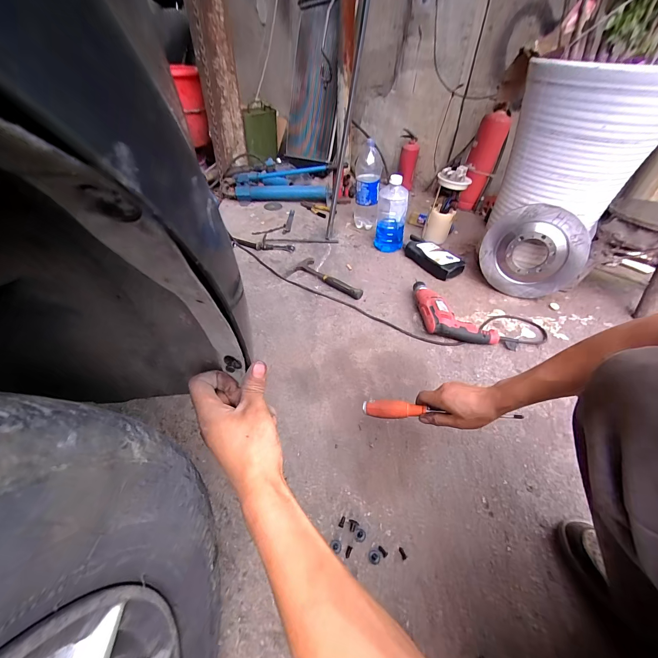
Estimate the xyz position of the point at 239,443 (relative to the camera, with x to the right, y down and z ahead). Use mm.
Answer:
(-79, 101, 268)

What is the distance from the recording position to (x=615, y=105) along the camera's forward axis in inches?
27.42

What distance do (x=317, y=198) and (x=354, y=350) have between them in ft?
3.390

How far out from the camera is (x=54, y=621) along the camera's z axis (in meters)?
0.143

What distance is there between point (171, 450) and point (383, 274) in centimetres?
97.7

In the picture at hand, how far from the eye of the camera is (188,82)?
1477 mm

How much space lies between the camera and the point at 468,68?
1342 millimetres

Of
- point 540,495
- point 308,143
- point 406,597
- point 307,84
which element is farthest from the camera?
point 308,143

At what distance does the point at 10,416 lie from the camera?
0.126 metres

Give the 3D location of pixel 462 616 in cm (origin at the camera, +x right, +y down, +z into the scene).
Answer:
(18.7, 40.3, 42.9)

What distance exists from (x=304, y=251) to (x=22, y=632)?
3.831 feet

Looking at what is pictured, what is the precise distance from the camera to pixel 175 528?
0.229m

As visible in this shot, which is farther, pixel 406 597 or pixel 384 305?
pixel 384 305

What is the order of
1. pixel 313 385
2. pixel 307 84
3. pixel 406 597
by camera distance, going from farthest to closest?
pixel 307 84 > pixel 313 385 > pixel 406 597

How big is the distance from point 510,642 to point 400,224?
112.6cm

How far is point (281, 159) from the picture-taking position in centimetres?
172.7

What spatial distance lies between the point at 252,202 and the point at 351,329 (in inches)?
41.06

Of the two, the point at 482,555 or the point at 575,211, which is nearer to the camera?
the point at 482,555

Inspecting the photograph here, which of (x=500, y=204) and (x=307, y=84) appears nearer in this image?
(x=500, y=204)

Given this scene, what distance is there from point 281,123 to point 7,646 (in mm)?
2495

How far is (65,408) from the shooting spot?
15.6cm

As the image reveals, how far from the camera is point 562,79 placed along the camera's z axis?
71.2cm

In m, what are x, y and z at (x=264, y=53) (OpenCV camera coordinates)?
(-0.402, -1.716, 1.905)
